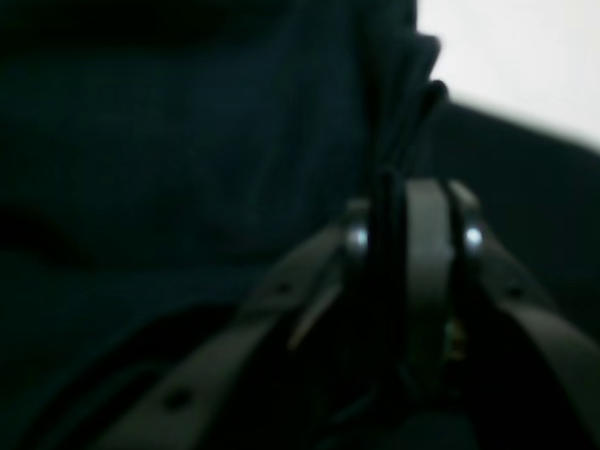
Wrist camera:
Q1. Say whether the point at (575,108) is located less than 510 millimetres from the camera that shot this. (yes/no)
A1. yes

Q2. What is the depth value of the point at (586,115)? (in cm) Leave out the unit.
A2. 29

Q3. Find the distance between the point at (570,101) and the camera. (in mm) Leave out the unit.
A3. 284

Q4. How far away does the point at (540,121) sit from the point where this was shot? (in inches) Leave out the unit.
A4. 11

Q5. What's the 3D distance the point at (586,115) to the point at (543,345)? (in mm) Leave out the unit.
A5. 278

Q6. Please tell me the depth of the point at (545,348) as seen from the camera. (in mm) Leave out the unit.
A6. 66

